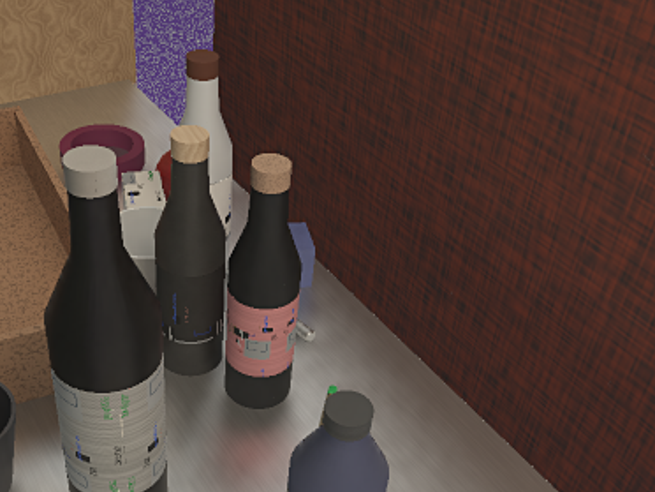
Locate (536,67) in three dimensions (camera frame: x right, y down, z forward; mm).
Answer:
(190, -162, 810)

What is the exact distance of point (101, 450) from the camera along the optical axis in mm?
571

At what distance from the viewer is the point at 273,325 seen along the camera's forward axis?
69.0cm

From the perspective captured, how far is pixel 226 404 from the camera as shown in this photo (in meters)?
0.745

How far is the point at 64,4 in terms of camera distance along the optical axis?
3.731ft

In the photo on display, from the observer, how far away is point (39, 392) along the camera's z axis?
725 mm

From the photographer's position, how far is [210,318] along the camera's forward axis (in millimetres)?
739

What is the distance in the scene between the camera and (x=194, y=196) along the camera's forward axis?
0.676 metres

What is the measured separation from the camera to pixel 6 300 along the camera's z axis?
0.824 m

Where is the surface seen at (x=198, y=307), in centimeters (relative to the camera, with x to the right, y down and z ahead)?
(-11.2, 5.4, 72.4)

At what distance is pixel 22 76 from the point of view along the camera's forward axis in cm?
115.3
